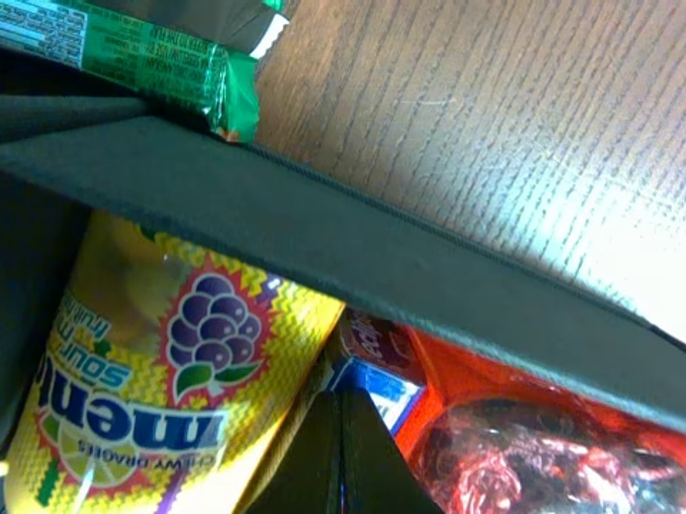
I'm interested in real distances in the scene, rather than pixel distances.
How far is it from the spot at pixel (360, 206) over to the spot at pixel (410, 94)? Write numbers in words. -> Thirty-five millimetres.
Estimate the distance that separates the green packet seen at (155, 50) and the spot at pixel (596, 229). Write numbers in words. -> One hundred thirty-nine millimetres.
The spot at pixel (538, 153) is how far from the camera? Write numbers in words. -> One hundred forty millimetres.
